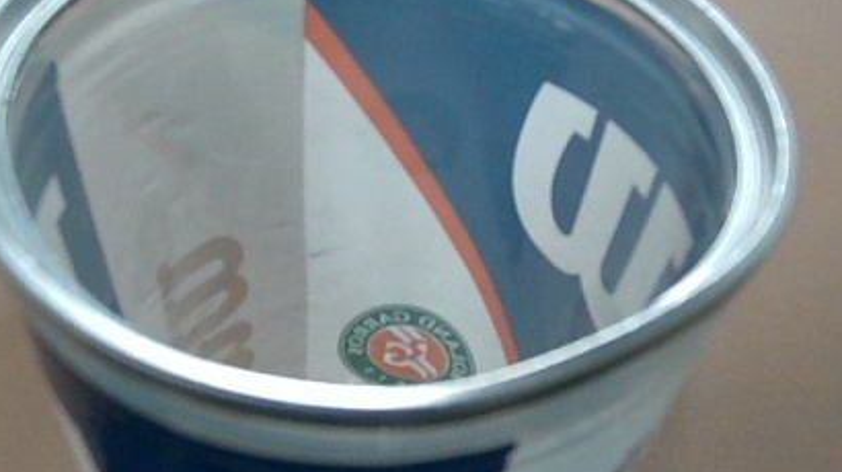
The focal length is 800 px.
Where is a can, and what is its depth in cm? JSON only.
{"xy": [372, 191], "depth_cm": 15.9}
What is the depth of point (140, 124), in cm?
13.2
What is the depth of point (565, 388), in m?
0.076
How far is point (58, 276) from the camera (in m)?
0.079
